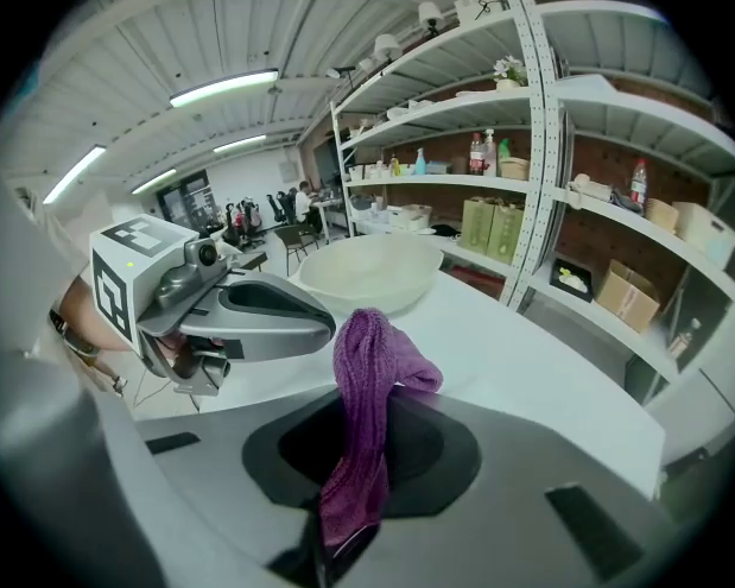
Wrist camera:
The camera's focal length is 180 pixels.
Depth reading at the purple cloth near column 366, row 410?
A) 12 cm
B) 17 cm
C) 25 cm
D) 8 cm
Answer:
D) 8 cm
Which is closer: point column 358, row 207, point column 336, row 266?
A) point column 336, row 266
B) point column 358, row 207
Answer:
A) point column 336, row 266
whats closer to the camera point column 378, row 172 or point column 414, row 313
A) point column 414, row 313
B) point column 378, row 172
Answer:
A) point column 414, row 313
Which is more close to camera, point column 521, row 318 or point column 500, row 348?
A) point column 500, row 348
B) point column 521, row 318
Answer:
A) point column 500, row 348
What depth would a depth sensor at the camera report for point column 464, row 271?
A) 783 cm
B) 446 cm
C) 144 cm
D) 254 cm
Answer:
C) 144 cm
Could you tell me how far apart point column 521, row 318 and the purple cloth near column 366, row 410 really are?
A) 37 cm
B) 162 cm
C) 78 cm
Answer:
A) 37 cm
